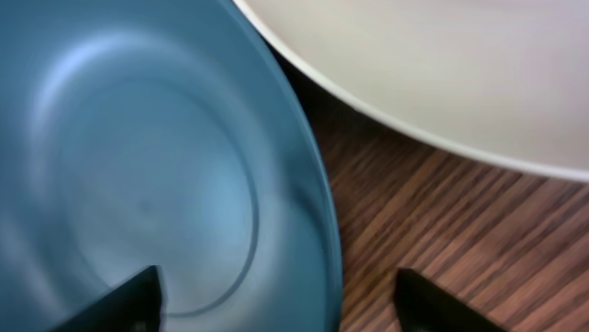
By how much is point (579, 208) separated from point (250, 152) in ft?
0.36

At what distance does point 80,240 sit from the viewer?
159 mm

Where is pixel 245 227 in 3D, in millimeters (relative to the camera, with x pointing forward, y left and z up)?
(131, 20, -25)

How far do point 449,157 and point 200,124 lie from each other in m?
0.09

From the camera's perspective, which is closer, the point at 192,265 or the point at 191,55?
the point at 191,55

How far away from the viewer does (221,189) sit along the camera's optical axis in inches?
5.17

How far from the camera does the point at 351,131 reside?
0.388 feet

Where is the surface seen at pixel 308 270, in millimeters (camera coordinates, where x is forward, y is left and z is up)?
(119, -5, -38)

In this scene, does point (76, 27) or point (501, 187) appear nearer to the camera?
point (501, 187)

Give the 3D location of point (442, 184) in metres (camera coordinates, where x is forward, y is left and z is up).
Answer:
(0.112, -0.051, -0.006)

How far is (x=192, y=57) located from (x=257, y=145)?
0.138ft

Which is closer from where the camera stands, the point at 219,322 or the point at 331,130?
the point at 331,130

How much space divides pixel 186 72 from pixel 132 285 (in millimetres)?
82

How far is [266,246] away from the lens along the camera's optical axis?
0.424 feet

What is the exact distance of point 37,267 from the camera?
0.519 feet

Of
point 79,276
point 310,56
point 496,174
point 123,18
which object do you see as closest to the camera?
point 310,56

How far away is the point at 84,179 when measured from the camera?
153mm

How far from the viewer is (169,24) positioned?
12.0 cm

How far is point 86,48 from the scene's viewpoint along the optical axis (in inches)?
5.40

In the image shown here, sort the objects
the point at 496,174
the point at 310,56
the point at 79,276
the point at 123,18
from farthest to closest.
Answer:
the point at 79,276 → the point at 123,18 → the point at 496,174 → the point at 310,56

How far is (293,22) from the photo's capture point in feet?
0.27

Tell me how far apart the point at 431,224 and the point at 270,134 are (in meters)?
0.07

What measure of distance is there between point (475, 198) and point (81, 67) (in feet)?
0.55
